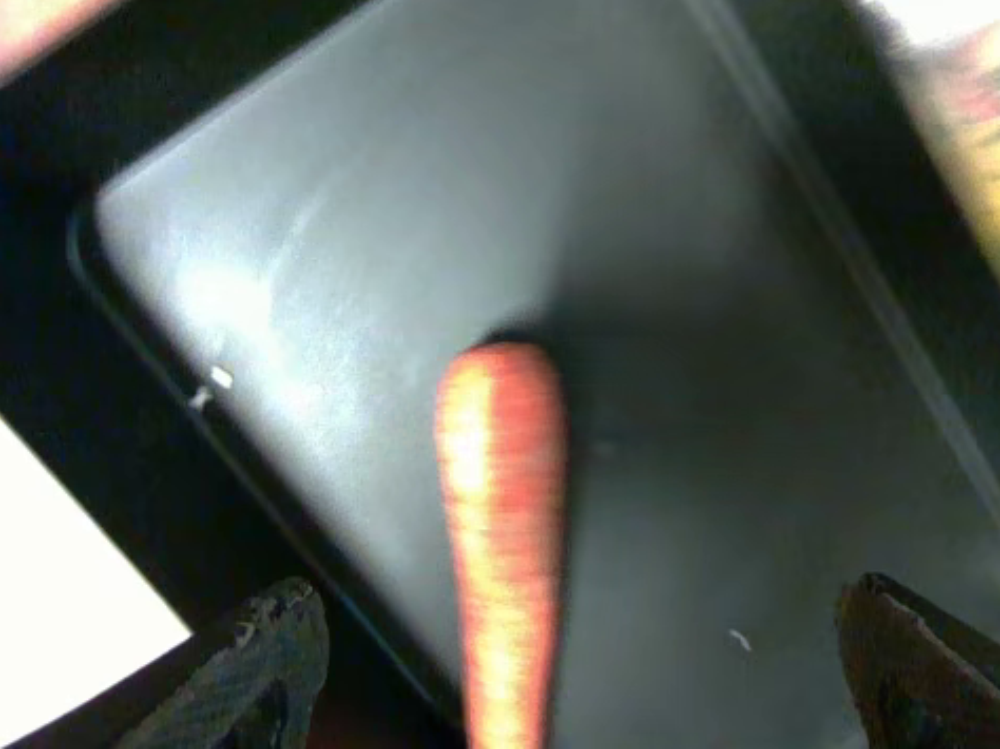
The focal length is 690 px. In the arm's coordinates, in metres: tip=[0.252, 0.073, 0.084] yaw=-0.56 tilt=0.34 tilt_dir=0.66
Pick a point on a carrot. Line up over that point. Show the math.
Carrot: at (498, 541)
Where the gripper would land: (536, 470)
Gap right in the picture ≈ -0.009 m
Gap up in the picture ≈ -0.016 m
Picture right, in the arm's axes = (cos(yaw), sin(yaw)) = (cos(-0.56), sin(-0.56)) = (0.847, -0.531)
Picture up, in the arm's axes = (-sin(yaw), cos(yaw)) = (0.531, 0.847)
Move = gap right * picture right + gap up * picture up = -0.009 * (0.847, -0.531) + (-0.016) * (0.531, 0.847) = (-0.016, -0.009) m
Goal = tip + move = (0.252, 0.073) + (-0.016, -0.009) = (0.236, 0.064) m
Length of the move = sqrt((-0.016)^2 + (-0.009)^2) = 0.018 m
Lined up to begin with (within 0.02 m)? 0.018 < 0.02, so yes
